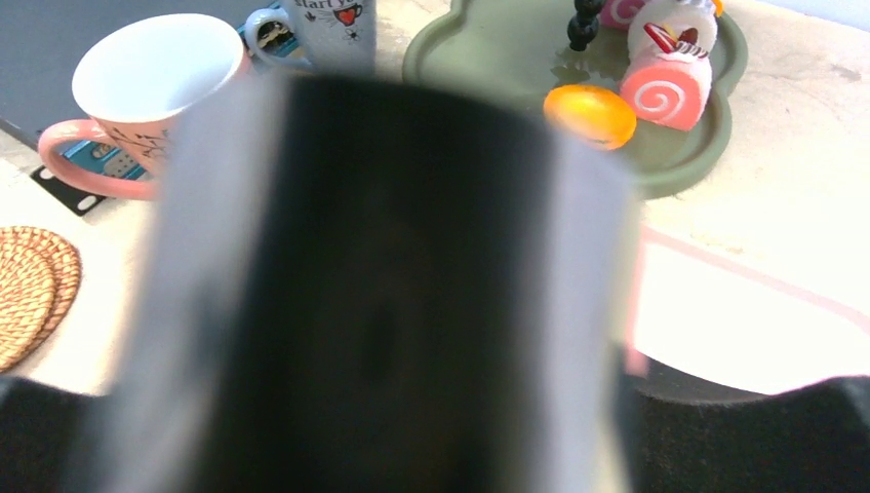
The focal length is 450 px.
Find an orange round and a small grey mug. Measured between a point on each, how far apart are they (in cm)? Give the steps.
Orange round: pixel (584, 108), depth ≈ 30.0 cm
Small grey mug: pixel (330, 25), depth ≈ 30.2 cm
Gap across the image ≈ 18.1 cm
Depth gap = 30.2 - 30.0 = 0.2 cm
Straight-line distance = √(gap across the image² + depth gap²) = √(18.1² + 0.2²) = 18.1 cm
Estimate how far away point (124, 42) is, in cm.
23.2
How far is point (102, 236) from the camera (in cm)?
29.2
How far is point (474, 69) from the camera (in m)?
0.362
